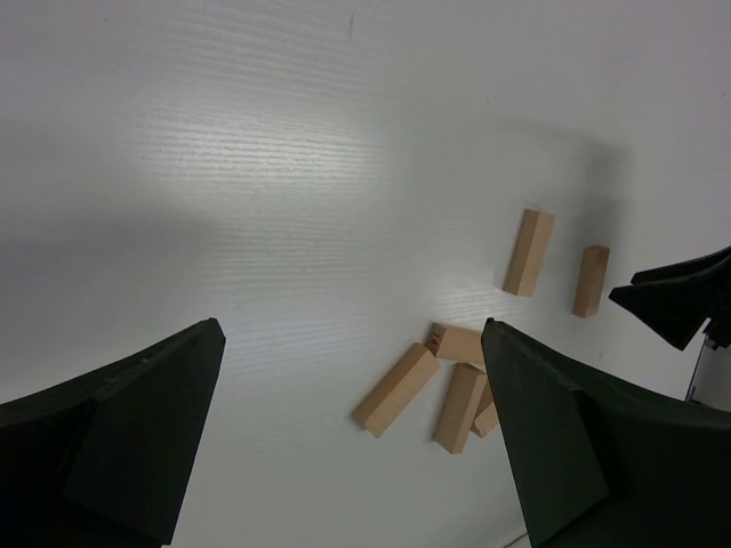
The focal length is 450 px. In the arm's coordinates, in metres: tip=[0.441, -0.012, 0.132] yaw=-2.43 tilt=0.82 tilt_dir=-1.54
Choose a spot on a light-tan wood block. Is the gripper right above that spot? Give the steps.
Light-tan wood block: pixel (455, 421)
Where the gripper would land: (232, 259)
Offset right in the image ~ 0.176 m
Offset up in the image ~ -0.168 m
Image right, in the arm's axes = (cos(yaw), sin(yaw)) = (cos(-2.43), sin(-2.43)) = (-0.757, -0.653)
Image up, in the arm's axes = (-sin(yaw), cos(yaw)) = (0.653, -0.757)
Move = offset right * image right + offset up * image up = 0.176 * (-0.757, -0.653) + (-0.168) * (0.653, -0.757) = (-0.243, 0.012) m
Goal = tip + move = (0.441, -0.012) + (-0.243, 0.012) = (0.198, 0.000) m
Length of the move = sqrt((-0.243)**2 + 0.012**2) = 0.243 m
Lined up (within 0.02 m)? 0.243 >= 0.02, so no
